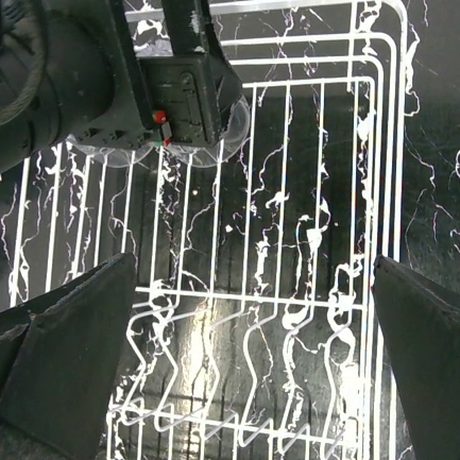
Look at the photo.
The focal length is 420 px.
| side offset from the fingertips to the dish rack @ column 356, row 63 | 94 mm to the right |
| the dish rack @ column 356, row 63 along-axis offset from the fingertips | 267 mm |
